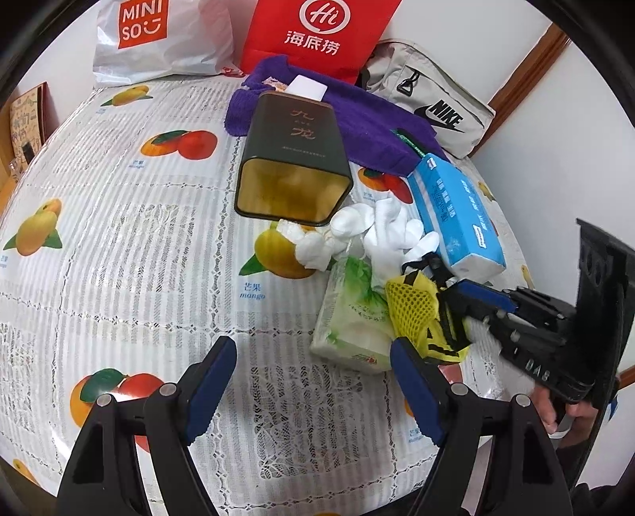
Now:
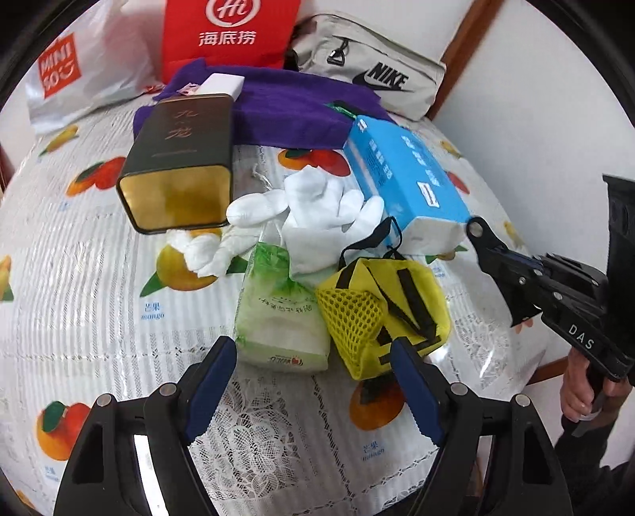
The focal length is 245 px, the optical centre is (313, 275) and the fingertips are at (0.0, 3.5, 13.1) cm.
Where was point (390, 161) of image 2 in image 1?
[453, 202]
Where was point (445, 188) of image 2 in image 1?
[491, 233]
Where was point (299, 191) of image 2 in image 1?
[385, 215]
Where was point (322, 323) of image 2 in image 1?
[391, 332]
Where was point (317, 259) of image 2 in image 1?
[391, 276]
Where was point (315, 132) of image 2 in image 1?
[389, 158]
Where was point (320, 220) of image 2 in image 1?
[394, 243]
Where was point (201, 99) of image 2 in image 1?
[311, 104]
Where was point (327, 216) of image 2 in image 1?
[398, 240]
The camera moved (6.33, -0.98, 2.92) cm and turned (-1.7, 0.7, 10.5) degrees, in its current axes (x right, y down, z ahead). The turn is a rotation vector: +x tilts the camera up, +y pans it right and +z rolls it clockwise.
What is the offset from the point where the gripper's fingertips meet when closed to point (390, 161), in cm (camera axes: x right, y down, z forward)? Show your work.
Match in image 1: (453, 202)
Lens distortion: too large to triangulate
Depth by eye: about 19.4 cm
Right of the camera: about 6.9 cm
Down from the camera: about -10.3 cm
Offset = (right, down, depth) - fingertips = (6.9, -10.3, 19.4) - (0.0, 3.5, 13.1) = (6.9, -13.8, 6.3) cm
Between the fingers? no
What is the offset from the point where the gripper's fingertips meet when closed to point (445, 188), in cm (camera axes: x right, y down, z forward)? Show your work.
Match in image 1: (491, 233)
Lens distortion: too large to triangulate
Depth by eye: about 19.5 cm
Right of the camera: about 12.4 cm
Down from the camera: about -8.2 cm
Offset = (right, down, depth) - fingertips = (12.4, -8.2, 19.5) - (0.0, 3.5, 13.1) = (12.4, -11.7, 6.4) cm
Between the fingers? no
